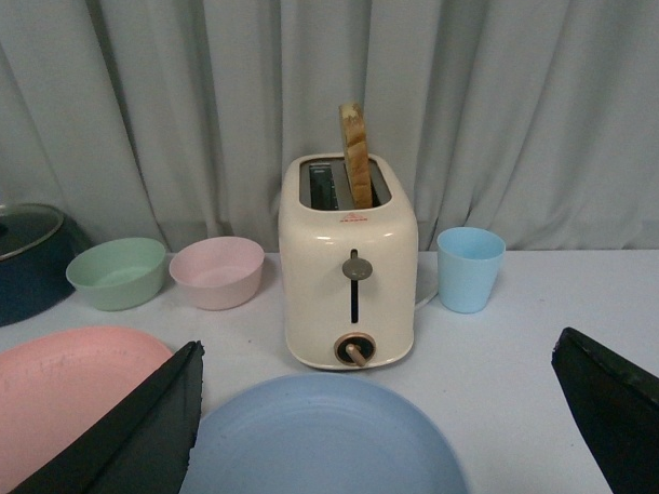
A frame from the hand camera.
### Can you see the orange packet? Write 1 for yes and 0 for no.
0

### Pixel x=457, y=212 vs pixel x=466, y=348: how much deeper into the scene is the first? No need to be exact.
116mm

### Point to the toaster.
x=351, y=264

